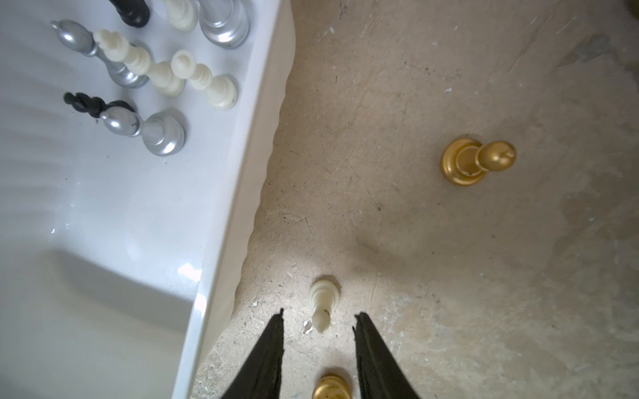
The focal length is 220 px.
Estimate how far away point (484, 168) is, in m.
0.107
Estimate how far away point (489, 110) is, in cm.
13.2
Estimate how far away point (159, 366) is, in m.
0.131
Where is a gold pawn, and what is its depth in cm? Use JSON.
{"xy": [469, 160], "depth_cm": 12.1}
